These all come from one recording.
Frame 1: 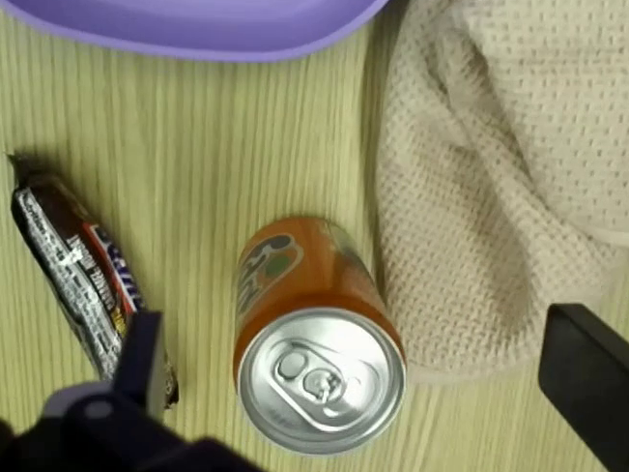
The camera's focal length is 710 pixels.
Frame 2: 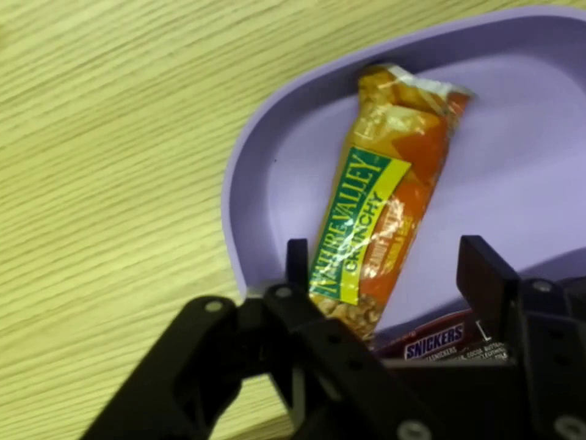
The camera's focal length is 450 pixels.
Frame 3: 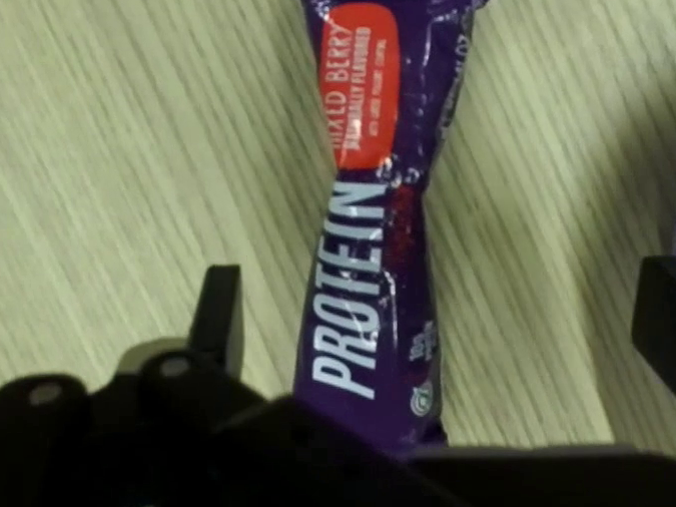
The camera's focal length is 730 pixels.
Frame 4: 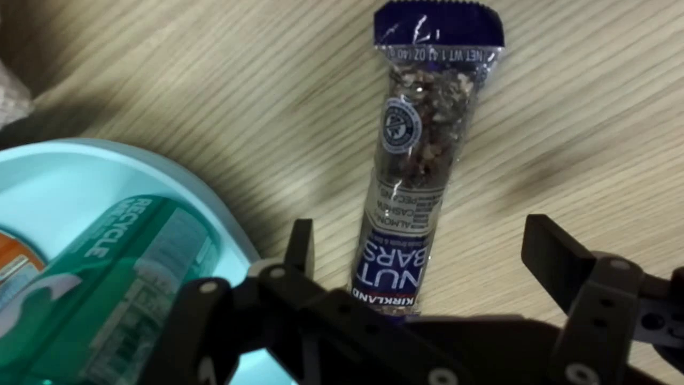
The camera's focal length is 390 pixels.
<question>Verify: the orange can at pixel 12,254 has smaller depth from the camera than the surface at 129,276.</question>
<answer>no</answer>
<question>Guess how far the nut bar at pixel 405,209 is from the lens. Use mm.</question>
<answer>158 mm</answer>
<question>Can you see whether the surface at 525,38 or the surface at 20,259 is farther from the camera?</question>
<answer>the surface at 20,259</answer>
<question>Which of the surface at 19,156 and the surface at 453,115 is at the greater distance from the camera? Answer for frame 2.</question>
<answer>the surface at 19,156</answer>
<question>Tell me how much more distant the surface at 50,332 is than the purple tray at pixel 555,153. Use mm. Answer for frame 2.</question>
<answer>50 mm</answer>
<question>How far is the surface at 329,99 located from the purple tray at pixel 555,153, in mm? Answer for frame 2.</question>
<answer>104 mm</answer>
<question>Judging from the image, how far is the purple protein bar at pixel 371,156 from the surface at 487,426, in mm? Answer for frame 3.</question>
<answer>94 mm</answer>
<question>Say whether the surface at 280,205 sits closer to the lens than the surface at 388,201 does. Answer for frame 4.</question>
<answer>no</answer>
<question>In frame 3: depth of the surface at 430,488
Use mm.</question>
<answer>82 mm</answer>
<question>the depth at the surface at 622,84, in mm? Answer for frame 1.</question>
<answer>248 mm</answer>
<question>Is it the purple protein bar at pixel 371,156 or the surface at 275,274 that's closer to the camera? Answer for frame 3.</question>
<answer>the purple protein bar at pixel 371,156</answer>
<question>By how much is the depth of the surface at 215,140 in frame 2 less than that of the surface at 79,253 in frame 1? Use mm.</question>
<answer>82 mm</answer>
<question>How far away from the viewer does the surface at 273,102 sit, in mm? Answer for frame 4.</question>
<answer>163 mm</answer>
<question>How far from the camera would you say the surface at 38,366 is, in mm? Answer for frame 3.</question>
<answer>207 mm</answer>
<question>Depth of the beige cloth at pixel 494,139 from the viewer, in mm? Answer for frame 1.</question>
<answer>276 mm</answer>
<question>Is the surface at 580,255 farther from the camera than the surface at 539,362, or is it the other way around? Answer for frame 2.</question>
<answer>the surface at 580,255</answer>
